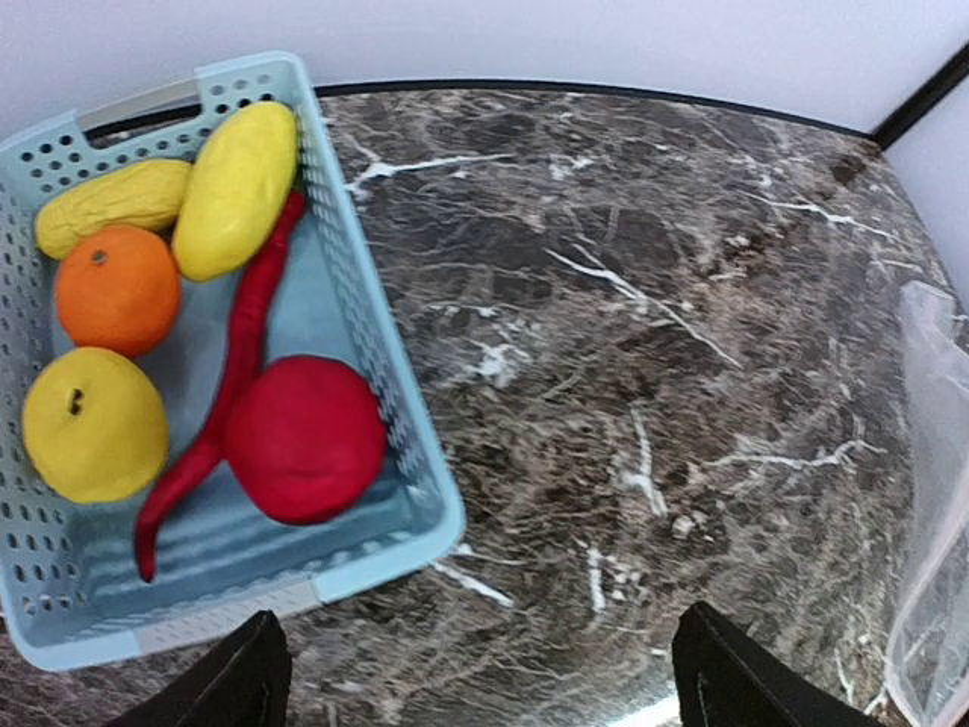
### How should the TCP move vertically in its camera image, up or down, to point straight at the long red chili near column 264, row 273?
up

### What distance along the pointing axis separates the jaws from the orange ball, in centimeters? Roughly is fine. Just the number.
15

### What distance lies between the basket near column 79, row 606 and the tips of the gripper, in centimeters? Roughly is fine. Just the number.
24

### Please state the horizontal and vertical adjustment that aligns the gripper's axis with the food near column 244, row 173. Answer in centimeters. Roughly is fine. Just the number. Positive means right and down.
-13, -8

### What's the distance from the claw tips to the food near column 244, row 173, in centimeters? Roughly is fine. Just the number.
25

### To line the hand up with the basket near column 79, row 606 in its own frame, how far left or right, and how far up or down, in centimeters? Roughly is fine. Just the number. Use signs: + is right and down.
-21, 11

